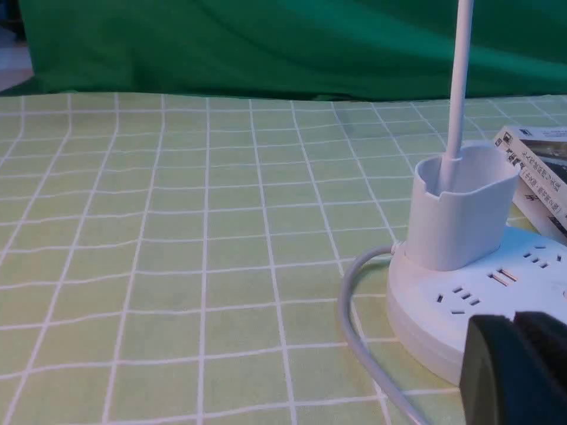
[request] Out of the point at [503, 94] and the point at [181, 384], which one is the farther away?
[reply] the point at [503, 94]
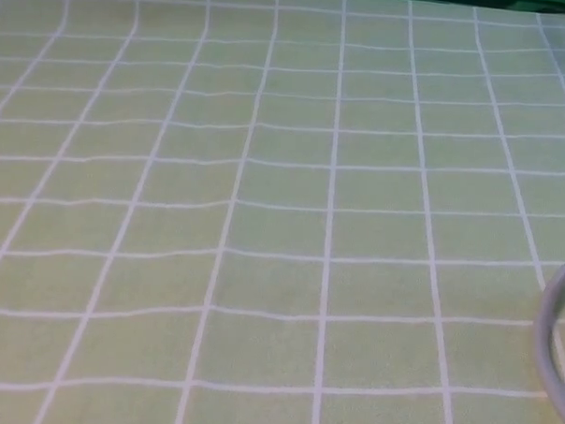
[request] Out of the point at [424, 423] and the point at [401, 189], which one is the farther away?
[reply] the point at [401, 189]
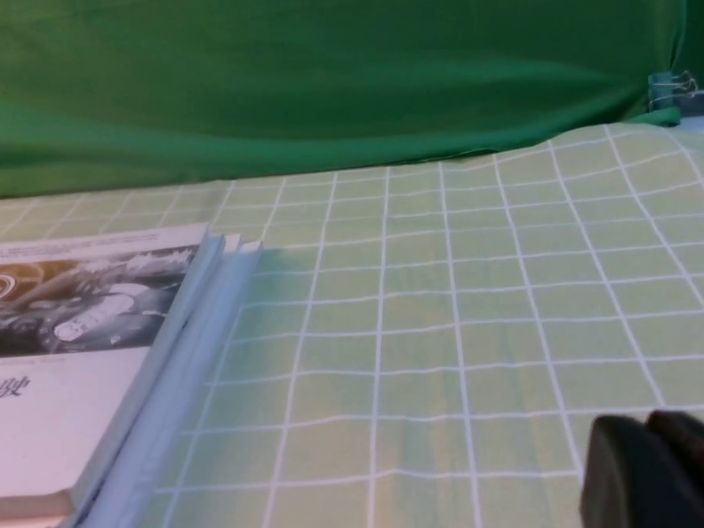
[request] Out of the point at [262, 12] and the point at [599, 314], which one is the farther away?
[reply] the point at [262, 12]
